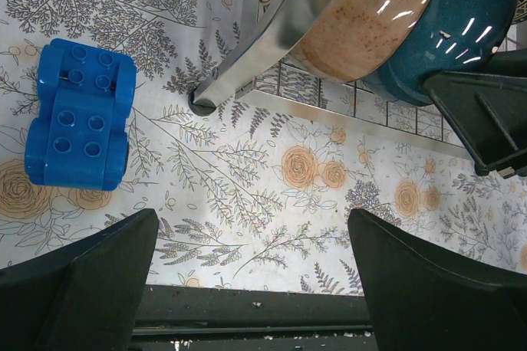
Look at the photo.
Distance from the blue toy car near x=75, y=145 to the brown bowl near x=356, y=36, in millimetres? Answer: 173 mm or so.
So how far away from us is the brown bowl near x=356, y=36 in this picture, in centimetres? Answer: 18.0 cm or so.
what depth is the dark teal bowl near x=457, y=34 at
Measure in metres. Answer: Looks like 0.200 m.
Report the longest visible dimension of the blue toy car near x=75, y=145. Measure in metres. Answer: Roughly 0.093 m at its longest.
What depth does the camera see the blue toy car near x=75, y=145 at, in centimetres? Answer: Approximately 19.4 cm.
